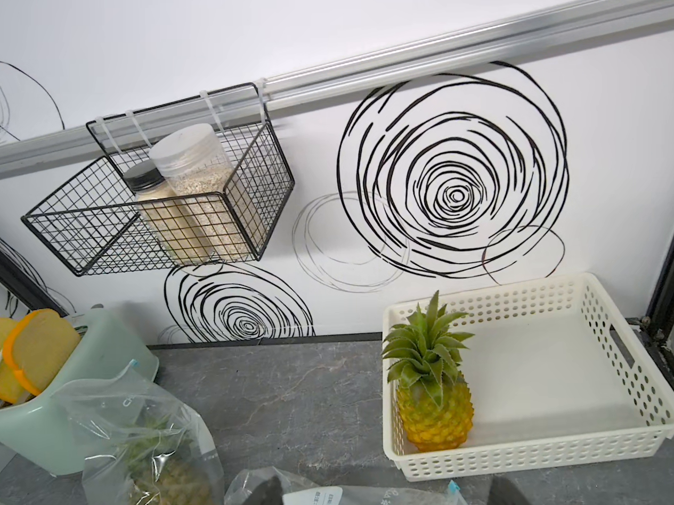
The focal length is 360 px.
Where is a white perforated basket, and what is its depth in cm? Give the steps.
Position in the image: (574, 398)
Opposite edges: (519, 283), (539, 468)
Apparent size = √((539 − 519)² + (468 − 283)²) = 186 px
Actual size ≈ 26.6 cm
Distance from the camera = focal length × actual size ÷ apparent size = 360 × 26.6 ÷ 186 = 51.5 cm
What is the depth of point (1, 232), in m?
0.68
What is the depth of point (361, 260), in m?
0.62
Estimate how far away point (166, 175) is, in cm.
34.7
